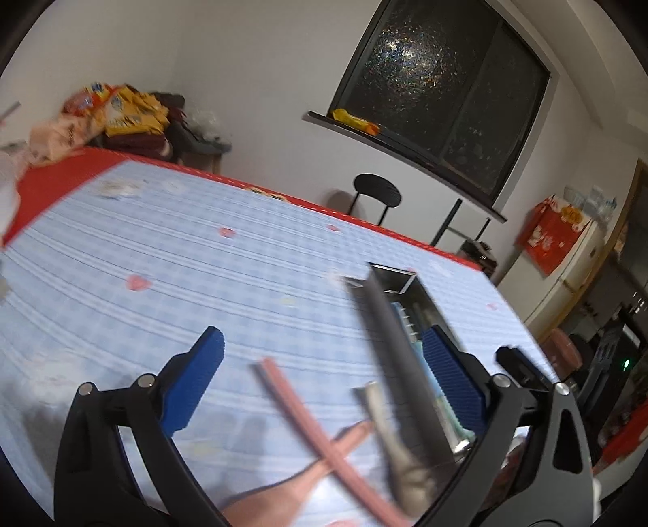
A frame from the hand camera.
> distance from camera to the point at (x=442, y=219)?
about 1483 millimetres
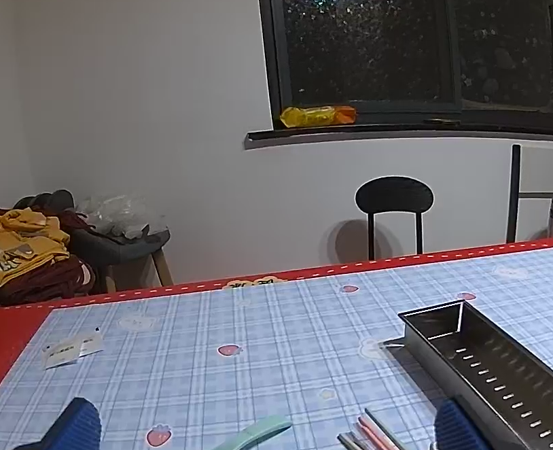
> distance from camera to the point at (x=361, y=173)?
about 1440 millimetres
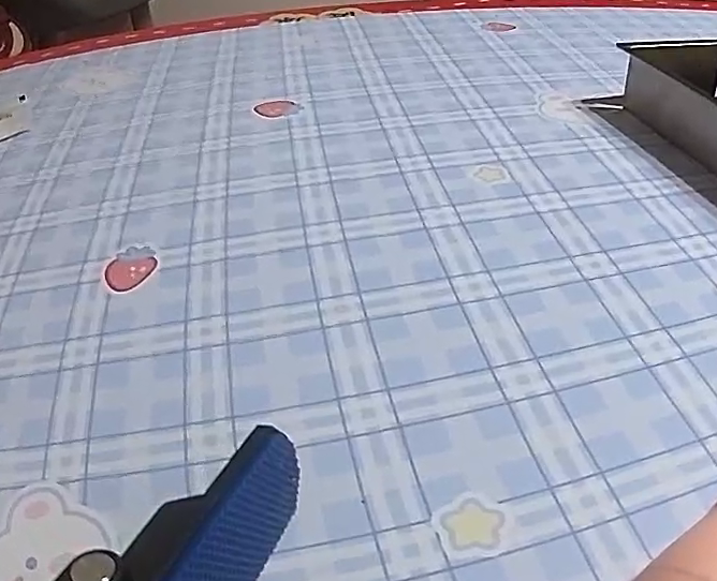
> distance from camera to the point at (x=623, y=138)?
about 340 millimetres
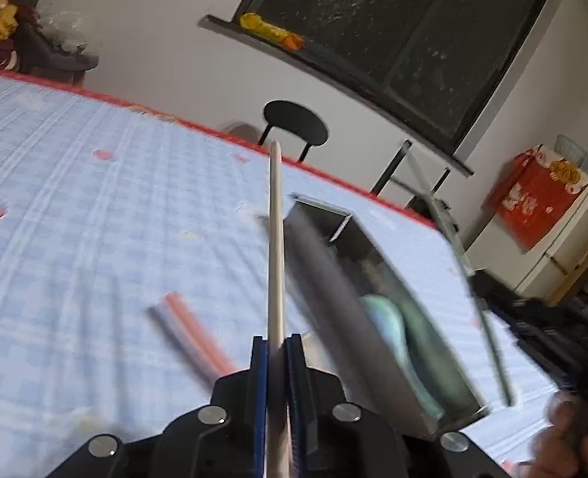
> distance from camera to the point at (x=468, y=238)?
about 2112 millimetres
